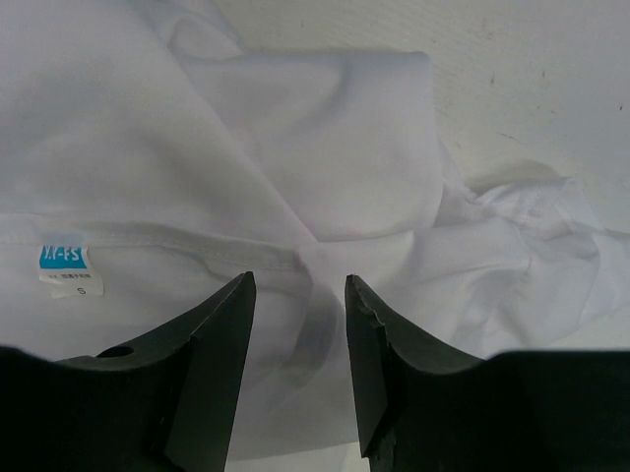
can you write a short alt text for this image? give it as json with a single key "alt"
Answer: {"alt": "black gripper fingers above crumpled white cloth on a light surface"}
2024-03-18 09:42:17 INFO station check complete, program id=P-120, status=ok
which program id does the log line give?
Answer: the program id in the log line is P-120.
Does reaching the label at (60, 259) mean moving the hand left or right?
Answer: left
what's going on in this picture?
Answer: a black two-fingered gripper is positioned over a rumpled piece of white fabric lying on a pale surface.
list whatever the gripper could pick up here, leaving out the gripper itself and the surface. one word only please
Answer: fabric
